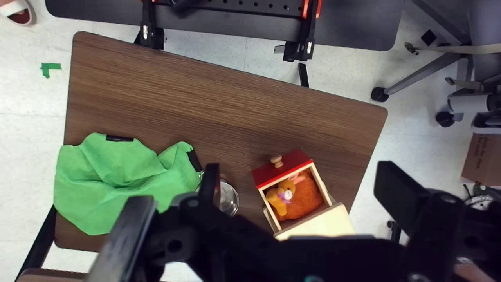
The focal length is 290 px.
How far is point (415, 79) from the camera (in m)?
1.16
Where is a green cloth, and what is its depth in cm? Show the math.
Position in the image: (108, 170)
Edges: (54, 200), (192, 147)
Size in the image = √((192 − 54)² + (200 − 147)²) = 148 px
Real size ≈ 29.5 cm
Distance = focal length × real size / size in the image = 290 × 29.5 / 148 = 57.8 cm
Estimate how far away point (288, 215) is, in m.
0.53
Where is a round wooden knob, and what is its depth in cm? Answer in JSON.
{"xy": [277, 159], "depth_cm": 57.7}
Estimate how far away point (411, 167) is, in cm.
142.0
